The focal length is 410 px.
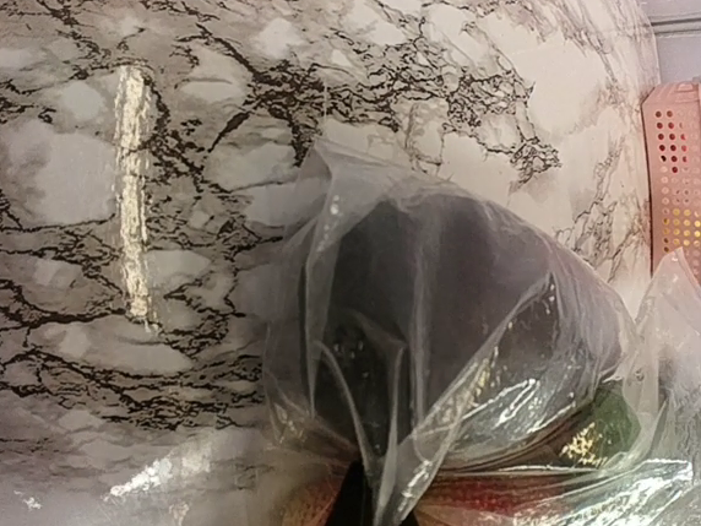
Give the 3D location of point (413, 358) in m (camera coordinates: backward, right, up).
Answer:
(-0.099, 0.015, -0.023)

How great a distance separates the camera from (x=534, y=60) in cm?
20.7

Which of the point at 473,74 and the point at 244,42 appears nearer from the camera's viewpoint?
the point at 244,42

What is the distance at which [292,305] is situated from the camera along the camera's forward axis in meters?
0.115

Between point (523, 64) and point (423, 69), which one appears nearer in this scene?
point (423, 69)

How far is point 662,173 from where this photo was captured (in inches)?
16.68

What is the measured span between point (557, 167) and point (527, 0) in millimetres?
107

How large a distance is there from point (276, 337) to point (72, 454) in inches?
2.60

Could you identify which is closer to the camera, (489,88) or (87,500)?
(87,500)

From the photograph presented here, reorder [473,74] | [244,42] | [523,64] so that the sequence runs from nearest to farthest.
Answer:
[244,42] → [473,74] → [523,64]

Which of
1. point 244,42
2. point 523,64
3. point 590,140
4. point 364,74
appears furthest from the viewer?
point 590,140

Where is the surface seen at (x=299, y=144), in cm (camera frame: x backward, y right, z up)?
(-11.7, -1.5, 3.5)

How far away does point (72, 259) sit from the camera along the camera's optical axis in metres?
0.081

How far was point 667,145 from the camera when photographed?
40.0 centimetres

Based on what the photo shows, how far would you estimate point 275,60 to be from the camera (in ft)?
0.355

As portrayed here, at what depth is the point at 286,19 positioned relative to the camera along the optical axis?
0.108 m

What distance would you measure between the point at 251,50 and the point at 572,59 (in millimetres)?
256

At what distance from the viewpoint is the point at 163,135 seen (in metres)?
0.092

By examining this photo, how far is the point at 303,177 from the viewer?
0.119 meters

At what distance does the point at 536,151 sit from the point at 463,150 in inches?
2.88

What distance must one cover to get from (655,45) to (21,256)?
0.866m

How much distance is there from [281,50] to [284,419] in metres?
0.108

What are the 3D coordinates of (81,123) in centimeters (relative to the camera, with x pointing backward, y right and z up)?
(-7.8, -6.2, 3.2)
